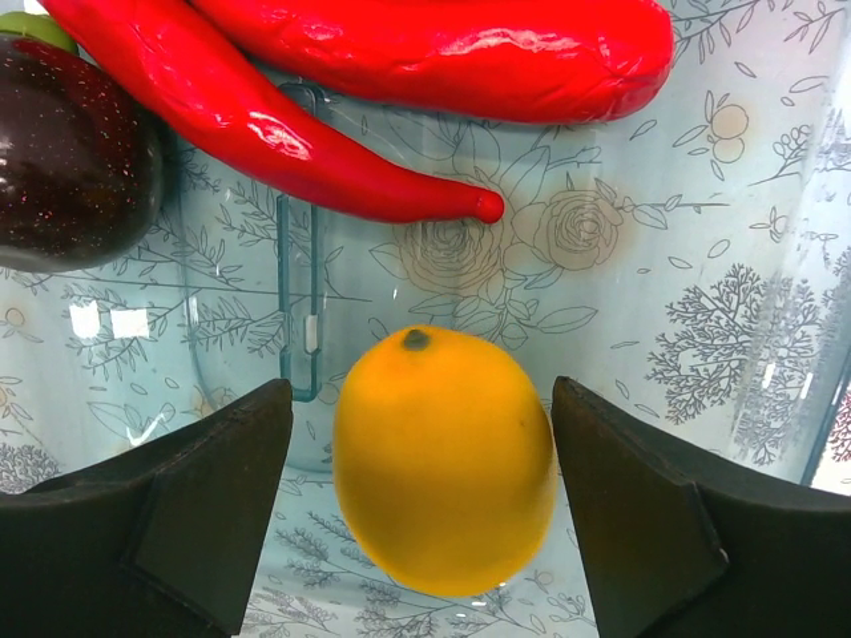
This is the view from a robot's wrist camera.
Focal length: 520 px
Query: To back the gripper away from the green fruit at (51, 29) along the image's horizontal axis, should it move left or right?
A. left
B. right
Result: B
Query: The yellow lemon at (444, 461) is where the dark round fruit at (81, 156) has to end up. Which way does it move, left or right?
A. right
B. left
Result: A
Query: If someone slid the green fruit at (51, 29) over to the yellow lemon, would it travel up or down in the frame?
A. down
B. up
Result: A
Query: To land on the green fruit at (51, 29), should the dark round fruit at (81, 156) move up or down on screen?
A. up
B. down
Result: A
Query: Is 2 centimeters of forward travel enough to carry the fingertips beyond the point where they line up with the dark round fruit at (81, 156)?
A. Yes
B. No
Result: B
